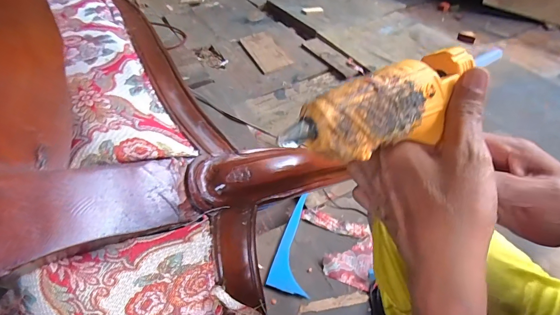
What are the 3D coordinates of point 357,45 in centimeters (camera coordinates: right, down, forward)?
(41.2, -59.1, 173.8)

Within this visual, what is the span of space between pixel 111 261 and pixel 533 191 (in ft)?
1.042

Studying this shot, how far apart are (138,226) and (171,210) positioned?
2.8cm

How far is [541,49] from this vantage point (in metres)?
1.623

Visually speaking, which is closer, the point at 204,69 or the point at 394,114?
the point at 394,114

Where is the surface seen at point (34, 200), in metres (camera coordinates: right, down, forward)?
(-0.164, 0.029, 0.219)

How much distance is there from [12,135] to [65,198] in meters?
0.058

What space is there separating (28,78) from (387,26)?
6.175 ft

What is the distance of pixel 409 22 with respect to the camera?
184.4 cm

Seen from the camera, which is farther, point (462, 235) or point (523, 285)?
point (523, 285)

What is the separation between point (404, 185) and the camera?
221mm

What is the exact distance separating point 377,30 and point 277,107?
836mm

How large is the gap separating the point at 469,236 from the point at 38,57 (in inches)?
14.43

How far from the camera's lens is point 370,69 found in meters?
1.549

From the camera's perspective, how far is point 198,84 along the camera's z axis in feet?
5.073

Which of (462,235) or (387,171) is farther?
(387,171)

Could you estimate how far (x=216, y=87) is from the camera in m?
1.554

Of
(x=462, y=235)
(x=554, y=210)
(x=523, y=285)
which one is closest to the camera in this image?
(x=462, y=235)

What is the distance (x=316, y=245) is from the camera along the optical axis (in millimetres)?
875

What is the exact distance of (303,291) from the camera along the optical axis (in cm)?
79.5

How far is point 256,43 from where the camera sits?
1.803 m

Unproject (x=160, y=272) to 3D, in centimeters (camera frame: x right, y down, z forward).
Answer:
(-9.7, 9.3, 26.6)

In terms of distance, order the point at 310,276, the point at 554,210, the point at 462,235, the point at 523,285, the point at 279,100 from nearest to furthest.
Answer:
the point at 462,235 → the point at 554,210 → the point at 523,285 → the point at 310,276 → the point at 279,100
